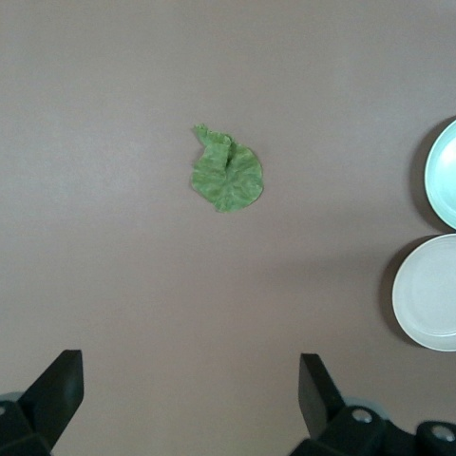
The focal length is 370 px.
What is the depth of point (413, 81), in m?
0.575
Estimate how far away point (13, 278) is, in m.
0.622
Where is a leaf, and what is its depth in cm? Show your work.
Position in the image: (227, 173)
Edges: (225, 212), (230, 136)
Apparent size = √((230 − 225)² + (212 − 136)²) = 76 px
Actual size ≈ 12.0 cm
Distance from the camera = focal length × actual size ÷ apparent size = 370 × 12.0 ÷ 76 = 58.4 cm
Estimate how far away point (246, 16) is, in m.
0.565
